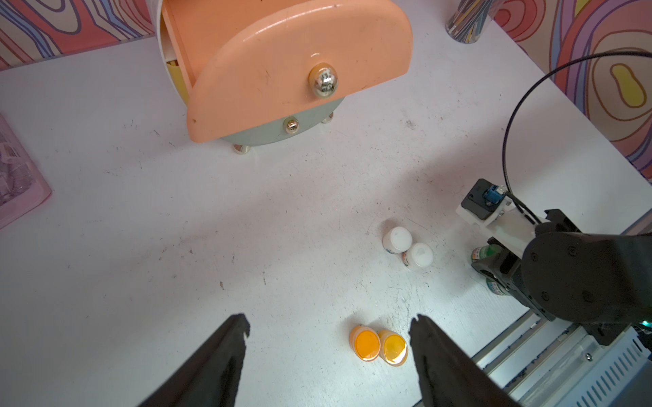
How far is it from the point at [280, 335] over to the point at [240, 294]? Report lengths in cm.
approx. 7.2 cm
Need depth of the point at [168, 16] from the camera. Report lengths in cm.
approx. 18.4 cm
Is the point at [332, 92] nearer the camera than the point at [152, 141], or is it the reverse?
the point at [332, 92]
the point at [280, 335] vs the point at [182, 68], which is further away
the point at [280, 335]
